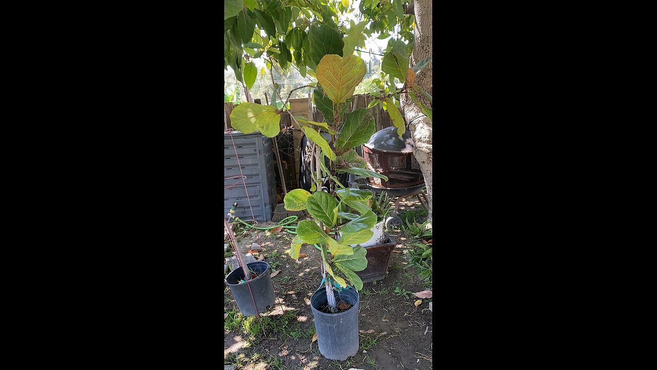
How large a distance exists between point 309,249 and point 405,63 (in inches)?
120

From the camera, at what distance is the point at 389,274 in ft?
10.0

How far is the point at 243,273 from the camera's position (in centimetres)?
267

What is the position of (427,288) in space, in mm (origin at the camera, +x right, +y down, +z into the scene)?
(835, 870, 2814)

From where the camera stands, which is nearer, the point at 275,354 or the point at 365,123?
the point at 365,123

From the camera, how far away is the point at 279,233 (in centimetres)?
415

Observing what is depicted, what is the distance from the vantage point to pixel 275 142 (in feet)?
16.8

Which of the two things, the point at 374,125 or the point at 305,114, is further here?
the point at 305,114

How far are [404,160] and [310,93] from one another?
2.23 m

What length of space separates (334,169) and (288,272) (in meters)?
2.32

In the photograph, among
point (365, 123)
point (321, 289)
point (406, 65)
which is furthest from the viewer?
point (321, 289)

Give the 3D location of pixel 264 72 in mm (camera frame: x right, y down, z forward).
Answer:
(-449, -785, 2320)

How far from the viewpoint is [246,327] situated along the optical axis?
2.44m

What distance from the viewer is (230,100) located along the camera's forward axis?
5199 mm

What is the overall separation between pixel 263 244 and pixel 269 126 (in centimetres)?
318

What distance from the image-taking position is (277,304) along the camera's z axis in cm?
271

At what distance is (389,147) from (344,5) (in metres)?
1.43

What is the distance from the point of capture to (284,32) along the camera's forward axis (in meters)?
1.32

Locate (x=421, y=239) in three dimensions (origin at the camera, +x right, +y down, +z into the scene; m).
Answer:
(1.01, 0.59, 3.61)

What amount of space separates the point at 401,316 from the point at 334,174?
1.71m

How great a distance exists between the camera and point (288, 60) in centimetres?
151

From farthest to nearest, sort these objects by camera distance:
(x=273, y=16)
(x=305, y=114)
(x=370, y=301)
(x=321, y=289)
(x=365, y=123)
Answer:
(x=305, y=114) > (x=370, y=301) > (x=321, y=289) > (x=273, y=16) > (x=365, y=123)
